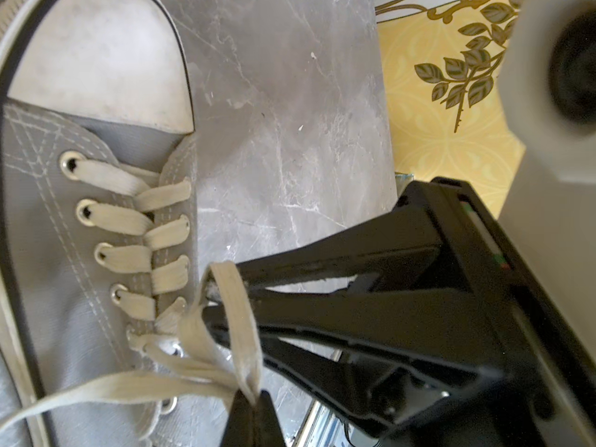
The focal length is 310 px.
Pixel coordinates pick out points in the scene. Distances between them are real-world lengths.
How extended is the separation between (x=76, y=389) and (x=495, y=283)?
0.471 ft

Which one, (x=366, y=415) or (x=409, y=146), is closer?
(x=366, y=415)

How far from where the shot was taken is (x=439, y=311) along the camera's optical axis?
0.095 m

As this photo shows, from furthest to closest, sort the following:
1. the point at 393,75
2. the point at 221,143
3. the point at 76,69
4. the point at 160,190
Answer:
the point at 393,75, the point at 221,143, the point at 160,190, the point at 76,69

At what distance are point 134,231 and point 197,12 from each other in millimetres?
142

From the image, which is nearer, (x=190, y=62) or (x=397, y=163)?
(x=190, y=62)

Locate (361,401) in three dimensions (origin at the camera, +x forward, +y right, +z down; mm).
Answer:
(120, 22, 61)

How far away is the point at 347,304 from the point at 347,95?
1.053 feet

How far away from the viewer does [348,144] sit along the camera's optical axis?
38.2 centimetres

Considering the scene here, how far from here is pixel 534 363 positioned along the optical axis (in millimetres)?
90

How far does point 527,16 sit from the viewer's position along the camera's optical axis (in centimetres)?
7.4

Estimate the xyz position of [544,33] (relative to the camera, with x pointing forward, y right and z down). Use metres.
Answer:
(0.073, 0.049, -0.036)

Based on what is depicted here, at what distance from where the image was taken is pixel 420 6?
0.481 m

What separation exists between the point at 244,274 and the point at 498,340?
0.231 ft

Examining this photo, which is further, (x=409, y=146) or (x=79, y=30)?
(x=409, y=146)

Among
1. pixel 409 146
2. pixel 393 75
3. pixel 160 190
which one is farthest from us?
pixel 409 146

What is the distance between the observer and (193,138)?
0.136m

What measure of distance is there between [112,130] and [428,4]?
511 millimetres

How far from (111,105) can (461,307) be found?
0.411ft

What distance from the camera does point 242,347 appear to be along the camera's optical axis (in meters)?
0.085

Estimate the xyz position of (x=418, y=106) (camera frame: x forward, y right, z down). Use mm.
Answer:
(560, 191, -180)

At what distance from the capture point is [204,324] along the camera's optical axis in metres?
0.095

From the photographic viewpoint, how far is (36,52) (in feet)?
0.285
